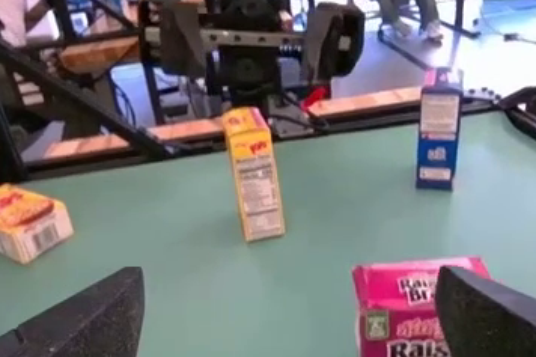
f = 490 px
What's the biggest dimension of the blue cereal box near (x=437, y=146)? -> 138 millimeters
